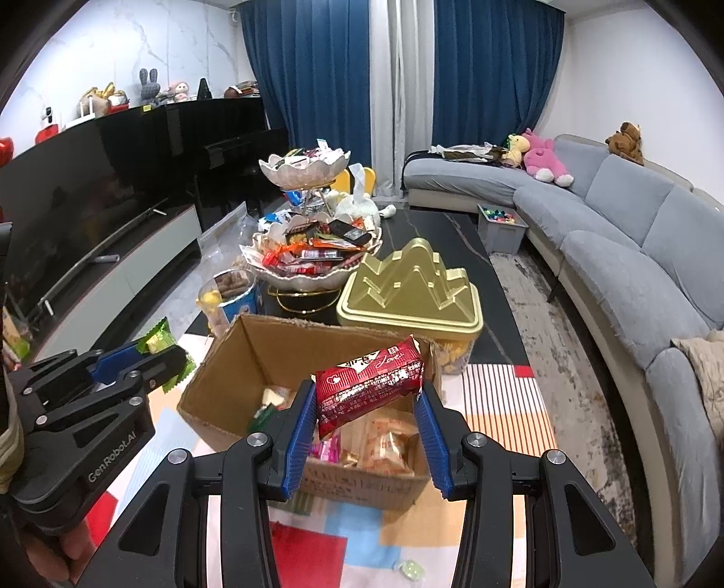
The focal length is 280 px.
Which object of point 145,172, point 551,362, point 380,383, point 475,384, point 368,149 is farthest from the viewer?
point 368,149

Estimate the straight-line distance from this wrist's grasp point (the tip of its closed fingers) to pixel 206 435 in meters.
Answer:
0.194

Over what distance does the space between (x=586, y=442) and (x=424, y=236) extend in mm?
875

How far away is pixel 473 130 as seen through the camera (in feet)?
6.638

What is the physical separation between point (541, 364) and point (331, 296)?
0.840 m

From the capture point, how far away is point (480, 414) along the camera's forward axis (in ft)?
1.200

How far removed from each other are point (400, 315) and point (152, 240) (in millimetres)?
1423

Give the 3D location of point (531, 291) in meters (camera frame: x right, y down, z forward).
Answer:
(0.852, -0.100, 1.253)

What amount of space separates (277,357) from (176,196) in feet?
5.794

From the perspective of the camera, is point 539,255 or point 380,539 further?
point 539,255

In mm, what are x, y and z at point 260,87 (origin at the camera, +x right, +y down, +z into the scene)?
(-1011, -2148, 1880)

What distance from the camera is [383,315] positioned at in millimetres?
375

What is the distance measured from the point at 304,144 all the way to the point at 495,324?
2444mm

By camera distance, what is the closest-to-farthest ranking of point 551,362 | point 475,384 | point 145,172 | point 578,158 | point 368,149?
point 475,384 → point 551,362 → point 145,172 → point 578,158 → point 368,149

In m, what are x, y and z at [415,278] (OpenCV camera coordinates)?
(0.064, -0.042, 0.355)

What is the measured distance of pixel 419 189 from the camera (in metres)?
1.708

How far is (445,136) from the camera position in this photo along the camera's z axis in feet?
6.897

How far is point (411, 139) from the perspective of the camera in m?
2.160

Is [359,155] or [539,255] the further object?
[359,155]

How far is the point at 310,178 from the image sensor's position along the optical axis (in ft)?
1.619

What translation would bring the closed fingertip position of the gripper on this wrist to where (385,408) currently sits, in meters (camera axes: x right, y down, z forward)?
(0.026, 0.096, 0.236)

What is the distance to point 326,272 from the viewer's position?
49.9cm

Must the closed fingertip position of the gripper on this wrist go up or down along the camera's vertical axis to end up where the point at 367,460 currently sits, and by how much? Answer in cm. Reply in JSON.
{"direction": "down", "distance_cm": 13.6}

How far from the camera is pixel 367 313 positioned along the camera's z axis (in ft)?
1.247

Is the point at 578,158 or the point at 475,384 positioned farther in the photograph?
the point at 578,158

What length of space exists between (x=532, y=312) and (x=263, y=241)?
115.6cm

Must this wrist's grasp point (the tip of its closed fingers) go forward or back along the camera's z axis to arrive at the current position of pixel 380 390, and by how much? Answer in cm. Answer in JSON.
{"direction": "back", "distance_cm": 2.1}
